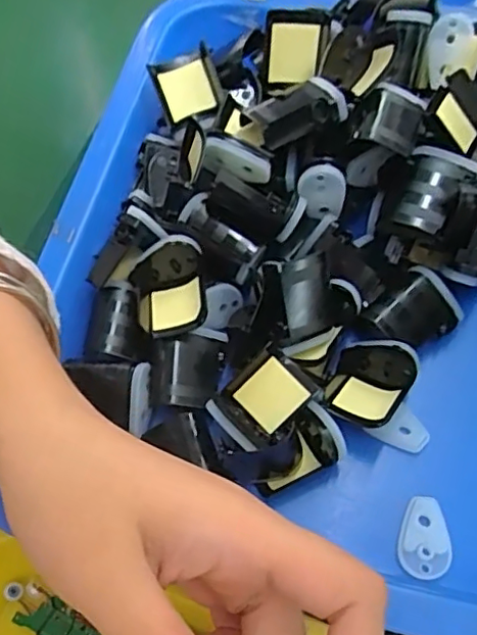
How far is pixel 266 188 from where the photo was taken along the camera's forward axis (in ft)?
1.047

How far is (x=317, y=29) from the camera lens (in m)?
0.341

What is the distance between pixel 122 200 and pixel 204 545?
8.97 inches

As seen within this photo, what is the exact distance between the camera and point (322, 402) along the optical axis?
10.62 inches

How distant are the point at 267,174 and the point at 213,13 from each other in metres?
0.145

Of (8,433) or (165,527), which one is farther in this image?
(8,433)

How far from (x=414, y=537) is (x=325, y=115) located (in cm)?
19.6

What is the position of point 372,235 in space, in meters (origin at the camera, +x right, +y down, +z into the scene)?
(0.066, -0.036, 0.318)

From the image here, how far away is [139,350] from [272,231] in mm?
83

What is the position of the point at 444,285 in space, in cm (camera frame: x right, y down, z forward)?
(9.8, -1.1, 30.0)

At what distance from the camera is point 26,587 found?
0.773ft

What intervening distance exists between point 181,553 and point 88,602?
1.02 inches

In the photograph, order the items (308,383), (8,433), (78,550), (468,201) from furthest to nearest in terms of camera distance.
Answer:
(468,201) → (308,383) → (8,433) → (78,550)

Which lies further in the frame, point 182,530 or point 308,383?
point 308,383

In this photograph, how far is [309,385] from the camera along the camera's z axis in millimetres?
267

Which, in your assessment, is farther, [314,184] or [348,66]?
[348,66]

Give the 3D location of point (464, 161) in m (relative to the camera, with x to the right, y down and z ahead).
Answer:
(0.104, -0.067, 0.305)

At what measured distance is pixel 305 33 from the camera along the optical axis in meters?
0.346

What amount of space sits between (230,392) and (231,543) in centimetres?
13.0

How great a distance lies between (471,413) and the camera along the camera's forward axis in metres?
0.299

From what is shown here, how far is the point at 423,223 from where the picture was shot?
29.4 cm

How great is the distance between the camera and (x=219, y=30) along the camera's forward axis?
16.06 inches

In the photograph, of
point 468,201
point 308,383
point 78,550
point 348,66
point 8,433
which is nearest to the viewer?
point 78,550
